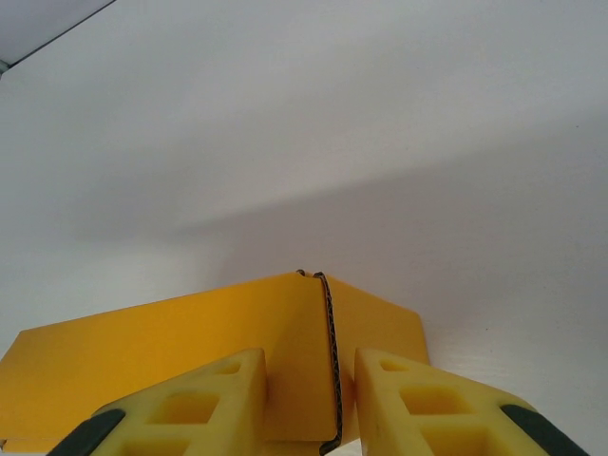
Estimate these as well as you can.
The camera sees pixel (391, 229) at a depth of 19.3 centimeters.
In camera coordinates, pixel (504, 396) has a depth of 6.7 centimeters.
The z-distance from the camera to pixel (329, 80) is 24.5 centimeters.
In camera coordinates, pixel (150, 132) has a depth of 32.9 centimeters.
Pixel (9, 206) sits 42.9 centimeters from the camera.
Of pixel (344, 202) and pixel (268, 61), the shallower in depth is pixel (344, 202).
